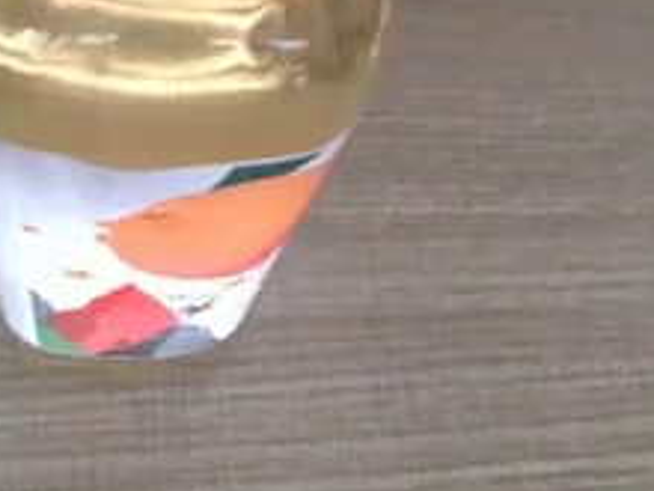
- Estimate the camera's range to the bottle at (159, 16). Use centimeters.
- The bottle at (159, 16) sits about 10.7 cm away.
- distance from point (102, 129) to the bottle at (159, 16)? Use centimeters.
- Close to 1.9 cm.
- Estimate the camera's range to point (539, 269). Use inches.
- Roughly 11.2 in from the viewpoint.
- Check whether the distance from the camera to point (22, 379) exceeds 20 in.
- Nope
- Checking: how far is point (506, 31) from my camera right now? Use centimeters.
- Roughly 30.7 cm.
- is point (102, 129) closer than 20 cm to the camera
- Yep
